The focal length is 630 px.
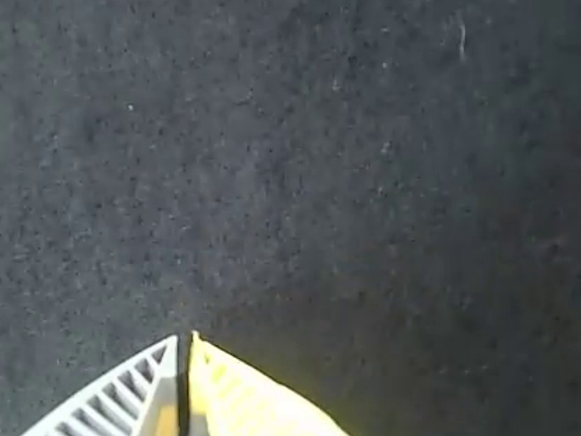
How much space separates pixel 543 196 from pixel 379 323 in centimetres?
4.3

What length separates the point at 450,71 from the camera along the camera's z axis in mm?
148

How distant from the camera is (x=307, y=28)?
154 mm

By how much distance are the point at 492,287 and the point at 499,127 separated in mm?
35

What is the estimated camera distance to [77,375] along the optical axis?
0.146 metres

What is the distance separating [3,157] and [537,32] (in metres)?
0.130

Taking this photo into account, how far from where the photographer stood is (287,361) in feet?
0.461

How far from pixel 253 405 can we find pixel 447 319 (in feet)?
0.167

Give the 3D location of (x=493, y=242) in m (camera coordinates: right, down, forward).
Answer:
(0.043, 0.005, 0.140)

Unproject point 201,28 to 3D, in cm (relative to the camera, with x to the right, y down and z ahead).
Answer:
(-2.2, -4.6, 15.8)

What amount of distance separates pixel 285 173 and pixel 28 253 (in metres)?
0.067

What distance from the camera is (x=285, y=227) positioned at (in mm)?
146

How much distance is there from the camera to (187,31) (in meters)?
0.158

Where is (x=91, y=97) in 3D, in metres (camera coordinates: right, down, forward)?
(-0.050, -0.031, 0.159)

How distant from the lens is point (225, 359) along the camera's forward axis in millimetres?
120

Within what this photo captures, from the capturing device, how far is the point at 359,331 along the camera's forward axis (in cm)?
14.0

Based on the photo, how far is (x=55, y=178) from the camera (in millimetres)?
156
